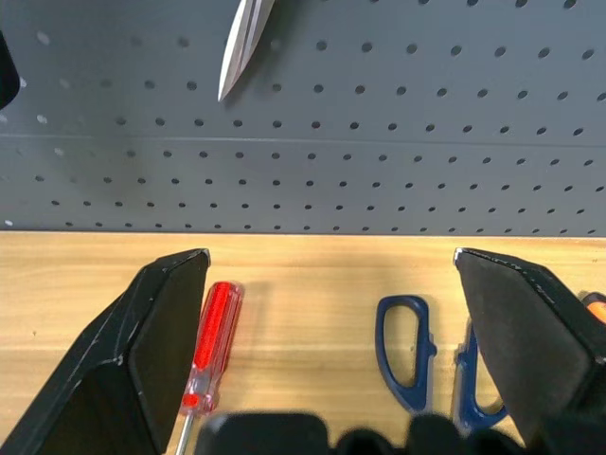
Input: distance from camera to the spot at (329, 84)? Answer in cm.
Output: That's 21 cm.
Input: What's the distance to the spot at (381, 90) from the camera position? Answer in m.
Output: I'd estimate 0.21 m.
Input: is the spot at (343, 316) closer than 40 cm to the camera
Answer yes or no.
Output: Yes
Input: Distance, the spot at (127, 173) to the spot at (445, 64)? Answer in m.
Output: approx 0.22 m
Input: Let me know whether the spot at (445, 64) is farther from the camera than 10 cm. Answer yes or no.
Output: Yes
